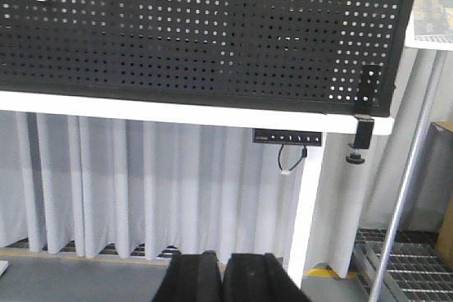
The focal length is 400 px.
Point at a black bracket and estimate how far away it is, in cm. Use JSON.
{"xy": [363, 107], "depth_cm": 77.0}
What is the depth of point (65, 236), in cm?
169.6
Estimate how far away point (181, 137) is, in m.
1.52
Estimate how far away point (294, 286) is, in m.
0.10
